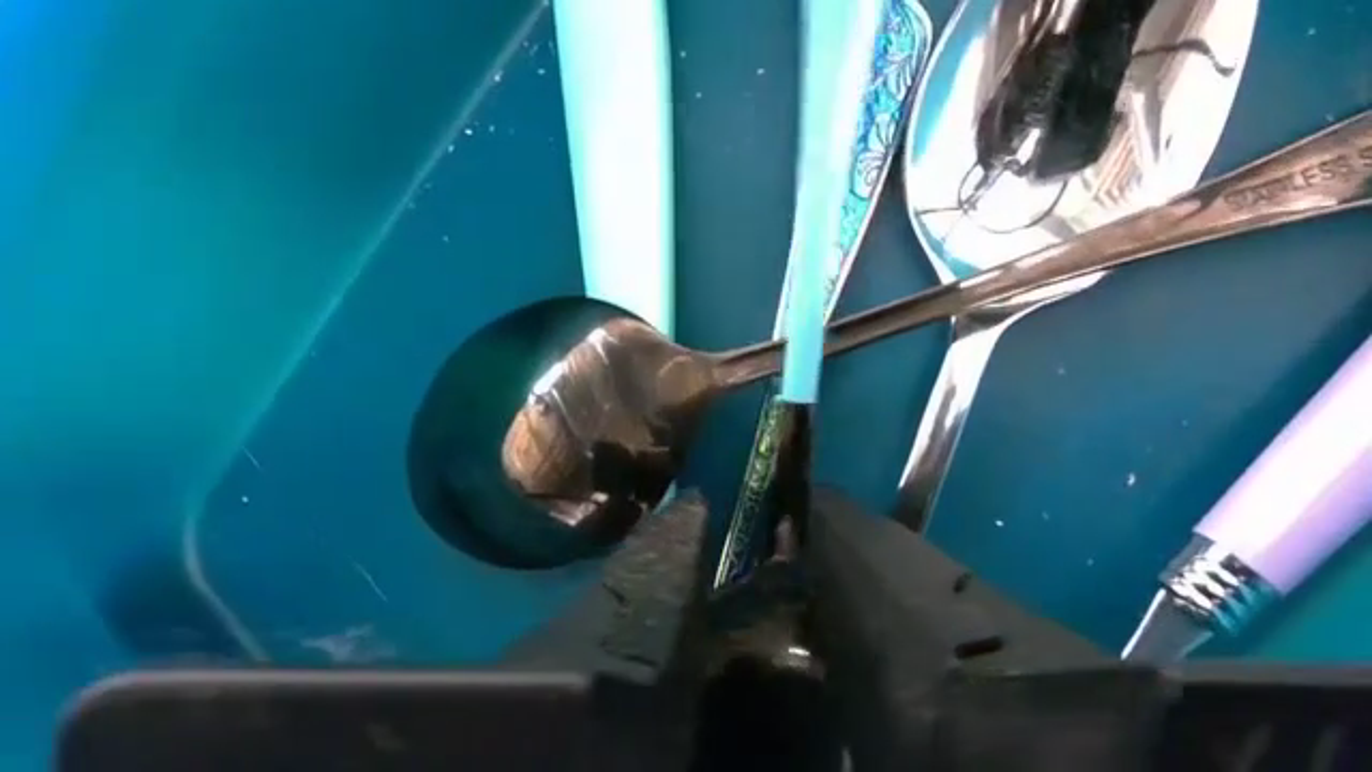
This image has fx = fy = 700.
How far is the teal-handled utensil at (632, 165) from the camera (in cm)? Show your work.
Real size ≈ 1.8 cm
Edges: (572, 172), (672, 162)
Size in pixels = √((672 − 572)² + (172 − 162)²) = 100 px
Depth = focal length × real size ÷ size in pixels = 700 × 1.8 ÷ 100 = 12.6 cm
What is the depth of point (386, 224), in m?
0.143
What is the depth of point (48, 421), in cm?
12.1
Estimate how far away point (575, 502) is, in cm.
12.4
